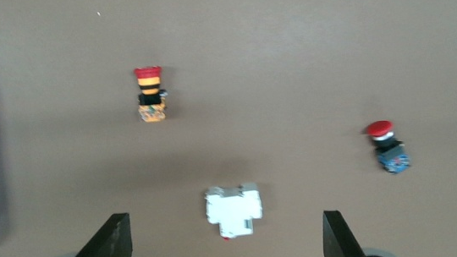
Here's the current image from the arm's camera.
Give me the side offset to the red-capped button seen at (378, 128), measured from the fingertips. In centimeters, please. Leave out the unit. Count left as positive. -21.1
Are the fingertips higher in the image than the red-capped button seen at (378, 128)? no
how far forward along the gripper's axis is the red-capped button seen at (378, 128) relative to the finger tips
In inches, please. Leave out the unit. 12.9
